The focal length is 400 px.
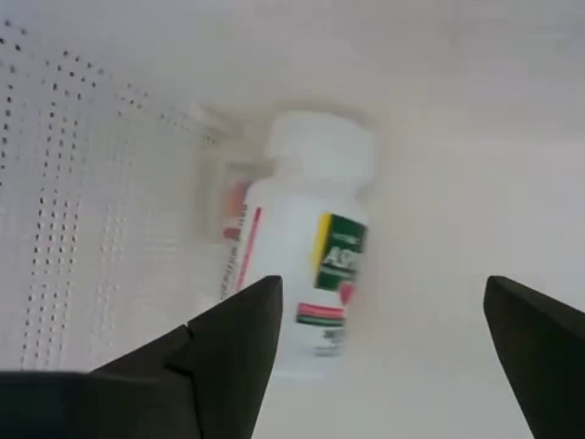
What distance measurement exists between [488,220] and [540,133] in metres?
0.043

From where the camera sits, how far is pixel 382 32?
0.184 m

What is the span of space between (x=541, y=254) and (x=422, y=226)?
52 millimetres

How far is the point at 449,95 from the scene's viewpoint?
17.3cm

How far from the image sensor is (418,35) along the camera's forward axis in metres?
0.178

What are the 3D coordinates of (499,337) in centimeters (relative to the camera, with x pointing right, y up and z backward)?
(4.8, -2.8, -8.7)

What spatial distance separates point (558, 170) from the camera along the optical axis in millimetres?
157

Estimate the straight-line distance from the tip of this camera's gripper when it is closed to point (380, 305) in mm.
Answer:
80

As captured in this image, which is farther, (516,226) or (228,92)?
(228,92)

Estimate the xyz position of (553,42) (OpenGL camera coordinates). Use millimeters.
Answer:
(112, 77, -158)

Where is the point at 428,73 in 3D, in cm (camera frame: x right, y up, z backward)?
(6.3, 6.7, -17.6)

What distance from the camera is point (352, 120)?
0.187m

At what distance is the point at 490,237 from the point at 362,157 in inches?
2.69

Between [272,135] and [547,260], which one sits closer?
[547,260]

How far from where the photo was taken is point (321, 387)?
191mm

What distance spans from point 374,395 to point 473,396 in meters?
0.045

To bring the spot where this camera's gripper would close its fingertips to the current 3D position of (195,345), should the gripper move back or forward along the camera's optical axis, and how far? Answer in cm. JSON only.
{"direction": "back", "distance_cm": 4.0}

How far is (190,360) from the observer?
62mm

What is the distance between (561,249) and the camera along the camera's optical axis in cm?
15.6

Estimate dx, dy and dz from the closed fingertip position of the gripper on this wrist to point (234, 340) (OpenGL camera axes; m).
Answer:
(-0.032, -0.002, 0.034)

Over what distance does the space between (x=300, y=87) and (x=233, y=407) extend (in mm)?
160

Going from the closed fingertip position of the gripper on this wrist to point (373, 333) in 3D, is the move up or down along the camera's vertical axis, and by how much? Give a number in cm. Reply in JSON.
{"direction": "down", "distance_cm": 3.4}

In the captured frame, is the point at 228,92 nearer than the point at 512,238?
No

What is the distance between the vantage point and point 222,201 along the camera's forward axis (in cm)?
21.3

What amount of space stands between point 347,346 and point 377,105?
11.6cm
